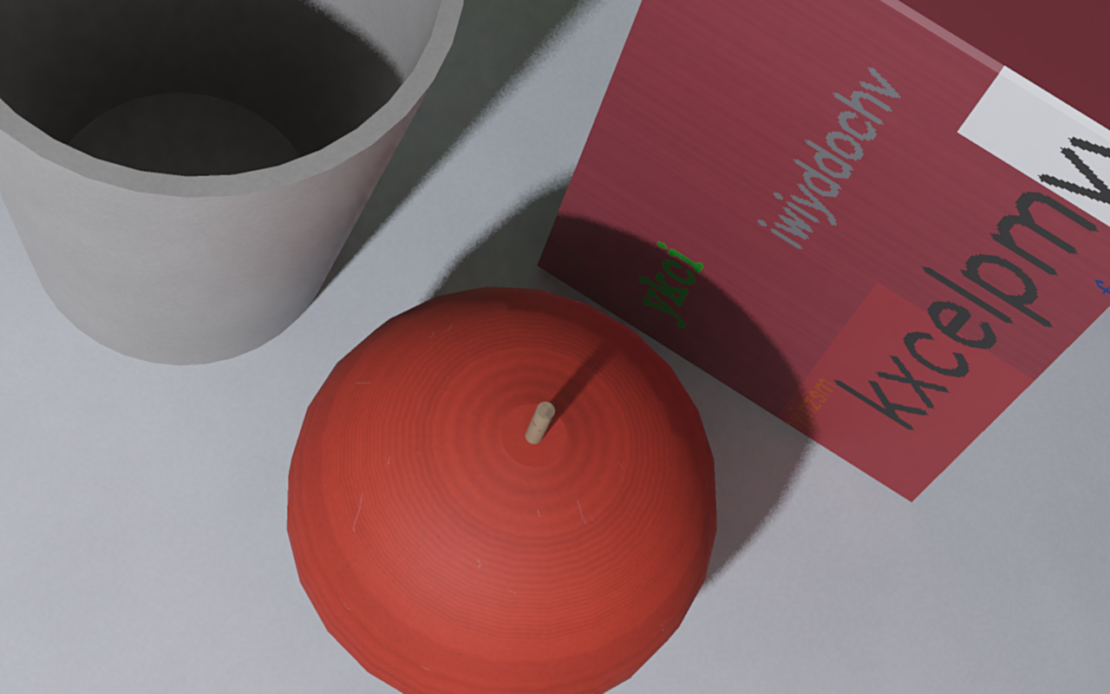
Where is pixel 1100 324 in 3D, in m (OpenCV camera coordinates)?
(0.099, -0.004, 0.408)

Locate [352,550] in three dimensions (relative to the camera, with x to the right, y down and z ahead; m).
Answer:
(-0.029, 0.029, 0.320)

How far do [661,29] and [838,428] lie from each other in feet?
0.310

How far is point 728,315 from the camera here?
37.0 centimetres

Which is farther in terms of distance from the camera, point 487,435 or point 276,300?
point 276,300

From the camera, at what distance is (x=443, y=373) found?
1.054 feet

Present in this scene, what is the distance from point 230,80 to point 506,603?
11.9cm

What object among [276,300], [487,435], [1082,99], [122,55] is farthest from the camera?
[122,55]

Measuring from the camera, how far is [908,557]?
0.385 m

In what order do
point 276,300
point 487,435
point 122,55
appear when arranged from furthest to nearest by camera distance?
point 122,55 > point 276,300 > point 487,435

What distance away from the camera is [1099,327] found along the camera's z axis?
0.408m

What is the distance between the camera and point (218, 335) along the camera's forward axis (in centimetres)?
36.0

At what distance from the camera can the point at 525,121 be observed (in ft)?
1.325

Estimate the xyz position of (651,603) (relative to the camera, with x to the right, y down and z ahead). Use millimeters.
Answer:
(14, 37, 325)

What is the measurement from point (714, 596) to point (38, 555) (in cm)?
11.1

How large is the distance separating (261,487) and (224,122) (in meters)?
0.065

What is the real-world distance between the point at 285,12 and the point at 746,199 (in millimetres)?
83

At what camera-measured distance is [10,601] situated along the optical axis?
0.357 m

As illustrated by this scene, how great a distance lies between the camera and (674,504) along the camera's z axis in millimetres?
325

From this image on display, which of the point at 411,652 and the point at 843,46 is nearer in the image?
the point at 843,46

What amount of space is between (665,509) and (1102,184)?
78 millimetres

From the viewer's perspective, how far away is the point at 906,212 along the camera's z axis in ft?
1.041
